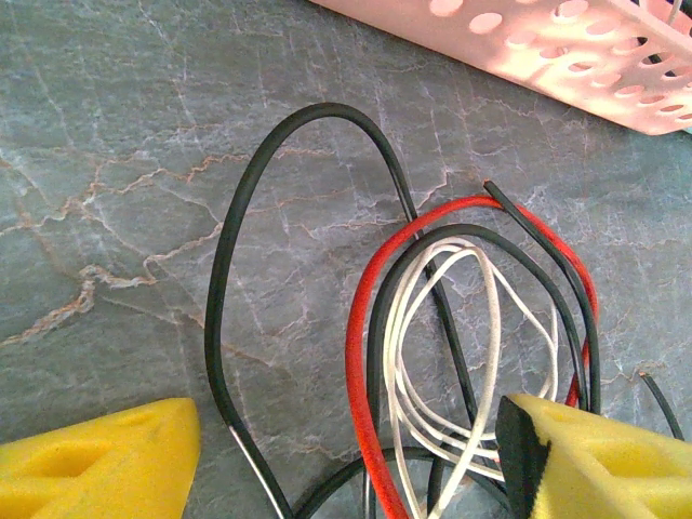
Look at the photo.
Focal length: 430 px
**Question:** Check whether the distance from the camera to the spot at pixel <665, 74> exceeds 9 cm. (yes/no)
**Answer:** Yes

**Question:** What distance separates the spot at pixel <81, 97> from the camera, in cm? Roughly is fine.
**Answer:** 9 cm

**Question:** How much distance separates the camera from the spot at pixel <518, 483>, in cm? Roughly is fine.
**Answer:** 8 cm

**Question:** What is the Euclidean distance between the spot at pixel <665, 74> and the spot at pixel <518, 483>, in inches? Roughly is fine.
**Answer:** 6 in

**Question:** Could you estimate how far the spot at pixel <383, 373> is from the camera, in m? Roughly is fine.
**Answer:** 0.12 m

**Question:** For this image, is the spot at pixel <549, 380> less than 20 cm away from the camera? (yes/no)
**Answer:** Yes

